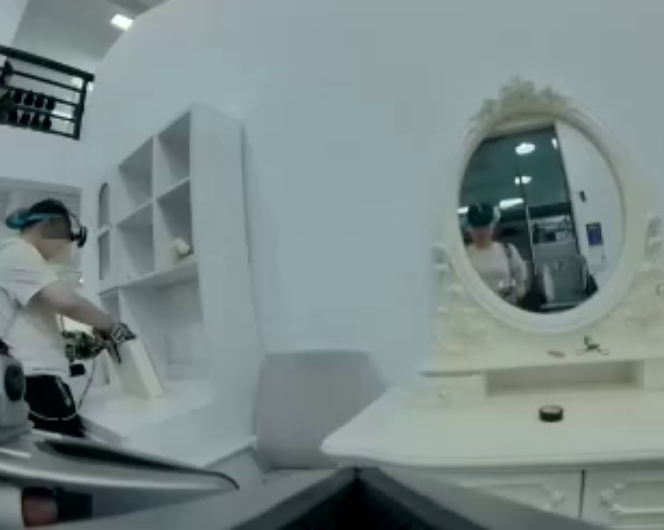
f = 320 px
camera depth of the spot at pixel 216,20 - 1646 mm
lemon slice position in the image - not found
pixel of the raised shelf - 639,347
